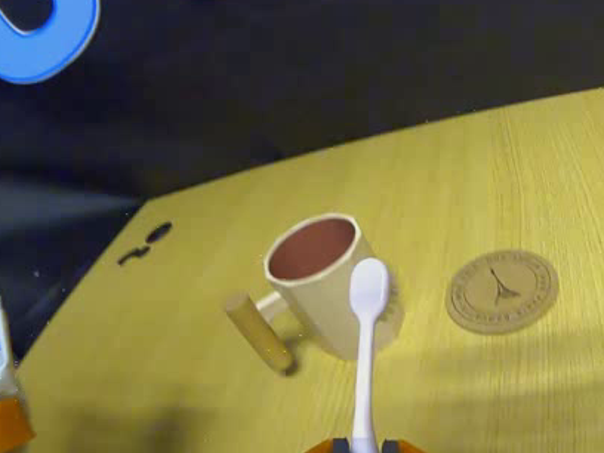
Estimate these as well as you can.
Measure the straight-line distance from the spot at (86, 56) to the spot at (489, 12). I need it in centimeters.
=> Around 53.9 centimeters, point to point.
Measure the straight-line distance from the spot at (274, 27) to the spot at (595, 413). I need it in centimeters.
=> Around 55.7 centimeters, point to point.
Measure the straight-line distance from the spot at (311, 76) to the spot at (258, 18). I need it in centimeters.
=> Around 11.5 centimeters, point to point.
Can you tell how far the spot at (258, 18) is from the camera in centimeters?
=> That's 53.5 centimeters.
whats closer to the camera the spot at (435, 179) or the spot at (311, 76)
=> The closer one is the spot at (435, 179).
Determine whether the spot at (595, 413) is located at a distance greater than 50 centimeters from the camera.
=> no
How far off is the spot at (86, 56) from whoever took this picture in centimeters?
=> About 59.6 centimeters from the camera.
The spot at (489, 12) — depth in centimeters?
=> I'd say 47.6 centimeters.
